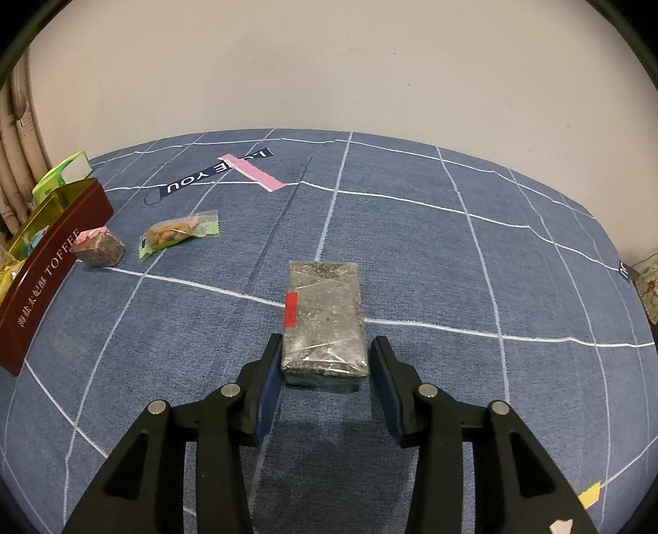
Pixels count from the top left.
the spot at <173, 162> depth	27.8 centimeters.
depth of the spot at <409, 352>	12.5 centimeters.
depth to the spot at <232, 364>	11.8 centimeters.
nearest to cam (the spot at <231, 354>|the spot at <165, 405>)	The spot at <165, 405>.
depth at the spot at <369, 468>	8.8 centimeters.
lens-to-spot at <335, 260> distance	16.5 centimeters.
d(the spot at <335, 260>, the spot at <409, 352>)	7.5 centimeters.
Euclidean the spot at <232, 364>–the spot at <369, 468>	8.4 centimeters.
